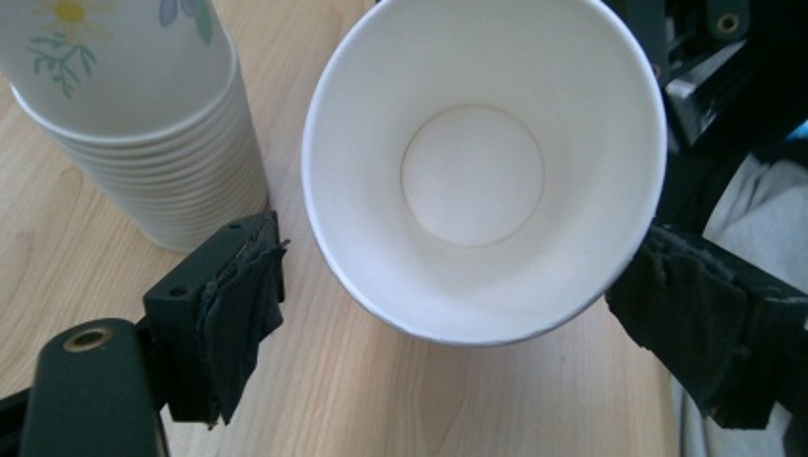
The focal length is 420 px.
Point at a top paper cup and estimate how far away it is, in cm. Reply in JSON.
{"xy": [117, 65], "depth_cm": 11.5}
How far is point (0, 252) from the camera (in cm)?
20.3
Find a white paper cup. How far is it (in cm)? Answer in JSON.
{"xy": [483, 138], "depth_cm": 10.9}
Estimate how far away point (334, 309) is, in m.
0.22
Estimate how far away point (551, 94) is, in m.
0.09
